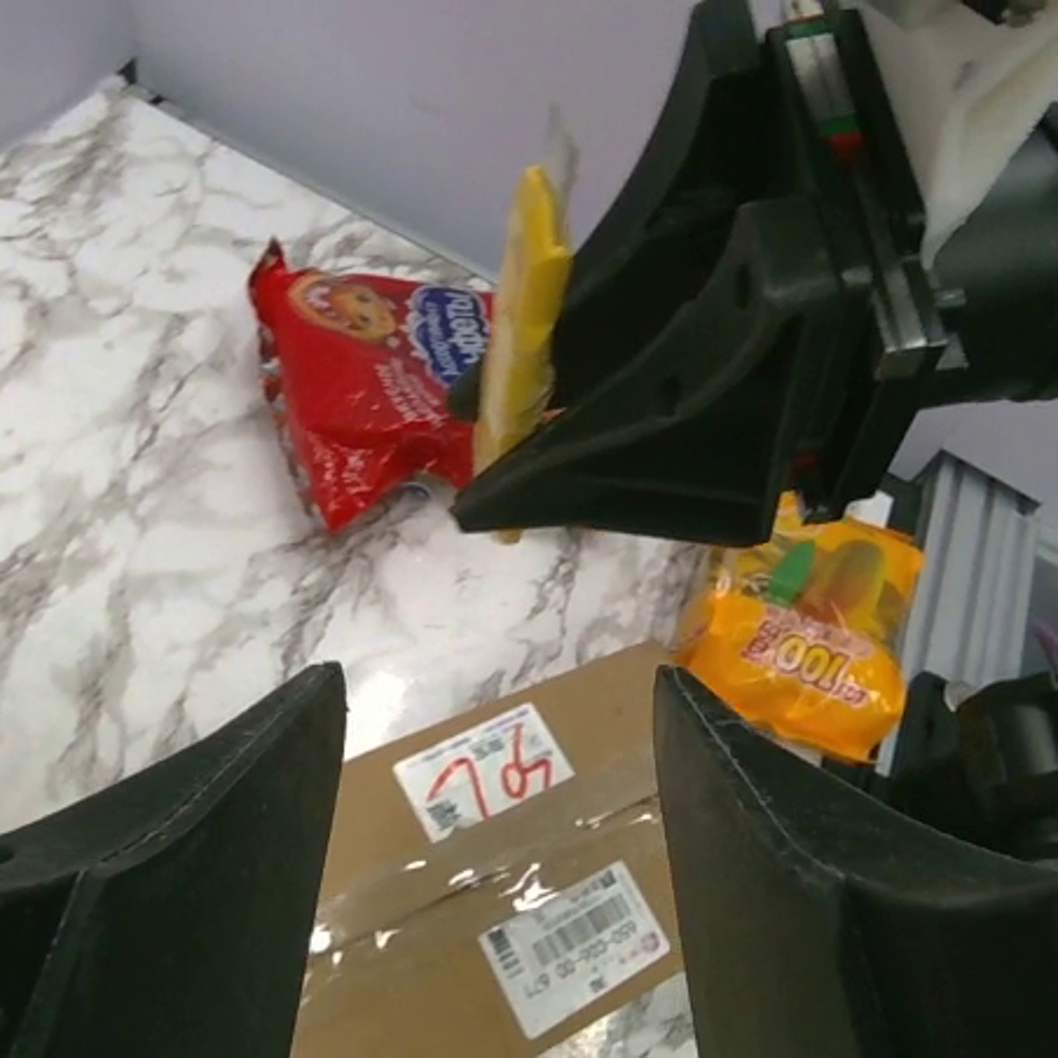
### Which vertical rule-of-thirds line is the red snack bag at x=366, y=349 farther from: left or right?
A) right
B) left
A) right

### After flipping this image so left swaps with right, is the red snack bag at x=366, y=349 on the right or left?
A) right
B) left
A) right

